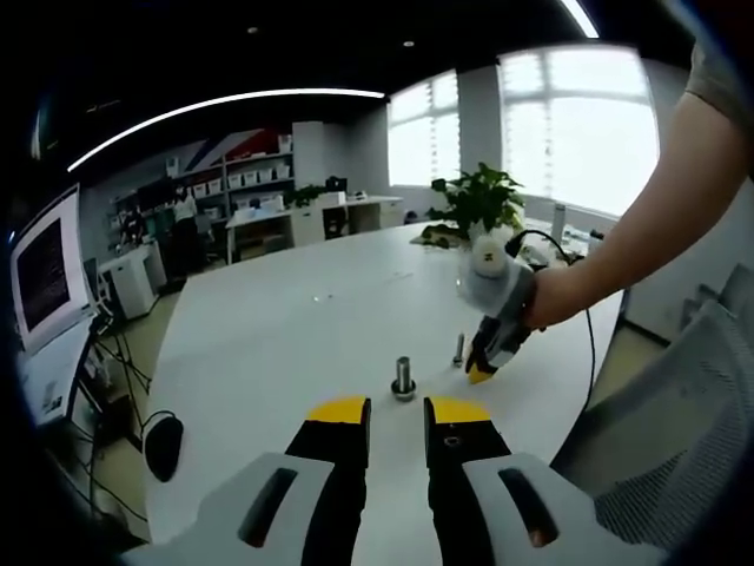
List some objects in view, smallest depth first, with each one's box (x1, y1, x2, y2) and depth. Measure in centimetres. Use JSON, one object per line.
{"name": "silver metal bolt", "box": [391, 356, 416, 401], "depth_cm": 32.4}
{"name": "white desk", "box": [145, 224, 591, 566], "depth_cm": 43.2}
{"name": "green potted plant", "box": [422, 163, 524, 248], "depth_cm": 94.2}
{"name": "white cabinet", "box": [290, 208, 325, 248], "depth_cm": 292.1}
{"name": "green potted plant", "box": [284, 184, 325, 208], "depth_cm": 319.8}
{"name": "white cabinet", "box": [379, 202, 403, 229], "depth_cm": 337.1}
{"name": "white desk", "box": [225, 196, 403, 265], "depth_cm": 358.5}
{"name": "gray mesh chair", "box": [196, 215, 226, 263], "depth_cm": 396.9}

